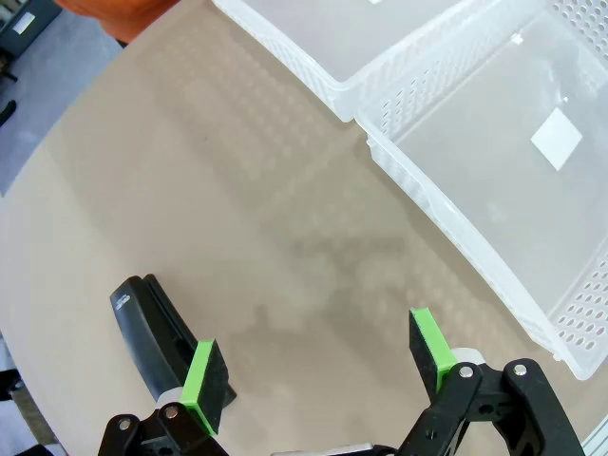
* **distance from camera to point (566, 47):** 23.7cm
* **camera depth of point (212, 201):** 25.9cm
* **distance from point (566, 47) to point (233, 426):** 47.3cm
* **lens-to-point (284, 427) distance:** 23.1cm
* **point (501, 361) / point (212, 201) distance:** 26.0cm
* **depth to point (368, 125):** 18.9cm
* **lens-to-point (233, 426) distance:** 23.1cm
